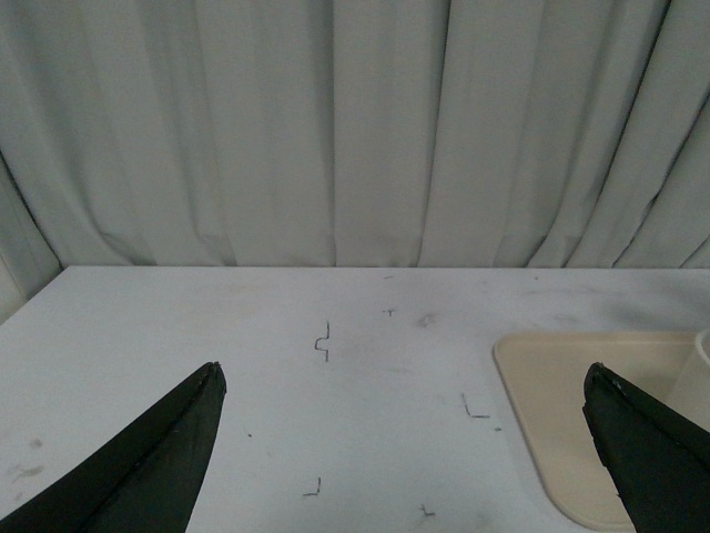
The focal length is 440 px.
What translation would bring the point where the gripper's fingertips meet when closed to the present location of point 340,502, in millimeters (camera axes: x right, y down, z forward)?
(-20, 156, 239)

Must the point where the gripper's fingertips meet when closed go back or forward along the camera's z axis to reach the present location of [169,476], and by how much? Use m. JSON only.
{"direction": "back", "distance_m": 0.025}

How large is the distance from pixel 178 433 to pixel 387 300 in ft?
1.66

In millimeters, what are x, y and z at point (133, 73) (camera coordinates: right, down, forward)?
(-236, -212, 468)

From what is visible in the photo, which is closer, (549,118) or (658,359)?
(658,359)

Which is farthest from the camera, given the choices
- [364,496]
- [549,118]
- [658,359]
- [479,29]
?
[549,118]

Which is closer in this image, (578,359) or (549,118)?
(578,359)

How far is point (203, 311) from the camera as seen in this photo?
1.825 feet

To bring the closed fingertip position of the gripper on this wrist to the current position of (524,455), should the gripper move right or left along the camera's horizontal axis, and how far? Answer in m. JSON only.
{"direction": "right", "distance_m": 0.136}

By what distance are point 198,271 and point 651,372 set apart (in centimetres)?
58.2

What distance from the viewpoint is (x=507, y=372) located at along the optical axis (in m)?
0.46

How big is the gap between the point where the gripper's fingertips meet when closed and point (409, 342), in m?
0.41

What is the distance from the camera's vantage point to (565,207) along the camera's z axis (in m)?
0.58

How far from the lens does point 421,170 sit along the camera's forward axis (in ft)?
1.78

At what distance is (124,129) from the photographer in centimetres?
50.2

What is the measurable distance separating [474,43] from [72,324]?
0.56 m

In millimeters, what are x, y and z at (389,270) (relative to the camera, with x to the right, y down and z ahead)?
(51, -4, 644)

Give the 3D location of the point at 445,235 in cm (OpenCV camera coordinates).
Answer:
(12.4, -5.0, 60.4)

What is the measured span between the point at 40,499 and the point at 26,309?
24.67 inches

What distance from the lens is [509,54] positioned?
1.524 ft

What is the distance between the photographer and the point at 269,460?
0.37m

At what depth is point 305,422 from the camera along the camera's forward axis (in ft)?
1.34

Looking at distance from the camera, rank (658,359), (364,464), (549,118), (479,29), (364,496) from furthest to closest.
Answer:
(549,118)
(658,359)
(479,29)
(364,464)
(364,496)

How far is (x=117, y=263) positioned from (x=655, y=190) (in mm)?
746

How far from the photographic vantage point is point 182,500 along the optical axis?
0.271ft

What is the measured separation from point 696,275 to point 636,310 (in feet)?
0.53

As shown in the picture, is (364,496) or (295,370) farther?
(295,370)
